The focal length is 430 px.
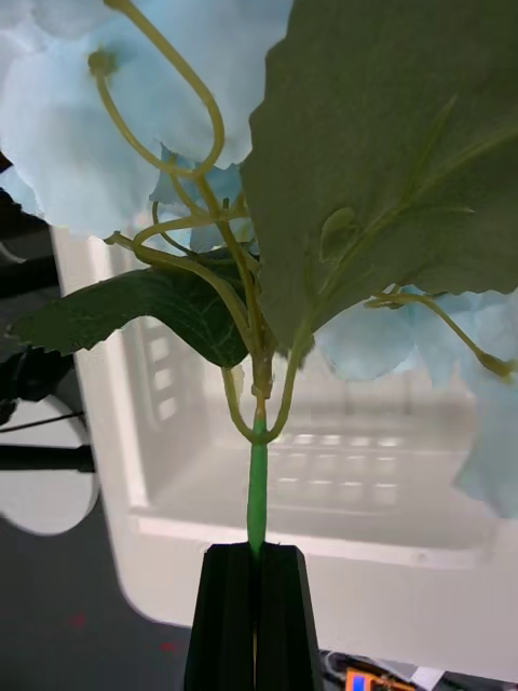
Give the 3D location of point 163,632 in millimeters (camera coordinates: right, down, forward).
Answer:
(-344, 1059, 1547)

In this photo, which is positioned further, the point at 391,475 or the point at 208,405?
the point at 208,405

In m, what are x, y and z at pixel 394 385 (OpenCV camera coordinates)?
(0.114, 0.033, 0.349)

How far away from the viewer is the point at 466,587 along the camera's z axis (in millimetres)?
374

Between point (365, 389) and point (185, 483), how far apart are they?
0.553ft

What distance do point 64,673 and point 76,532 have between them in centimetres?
70.2

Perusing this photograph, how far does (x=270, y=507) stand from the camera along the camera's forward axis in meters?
0.308

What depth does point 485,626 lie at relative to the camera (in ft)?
1.235

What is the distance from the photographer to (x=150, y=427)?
0.325 metres

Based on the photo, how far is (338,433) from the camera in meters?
0.370

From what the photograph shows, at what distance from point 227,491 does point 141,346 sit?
0.131 meters

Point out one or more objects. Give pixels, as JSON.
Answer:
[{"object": "blue flower", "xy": [357, 206]}]

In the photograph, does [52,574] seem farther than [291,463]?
Yes

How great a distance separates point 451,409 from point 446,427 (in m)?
0.015

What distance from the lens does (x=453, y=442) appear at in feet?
1.130

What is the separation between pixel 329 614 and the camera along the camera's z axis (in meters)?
0.422

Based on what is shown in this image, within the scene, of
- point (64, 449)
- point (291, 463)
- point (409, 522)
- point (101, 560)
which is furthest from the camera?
point (101, 560)

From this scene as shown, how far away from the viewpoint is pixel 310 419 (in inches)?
14.80
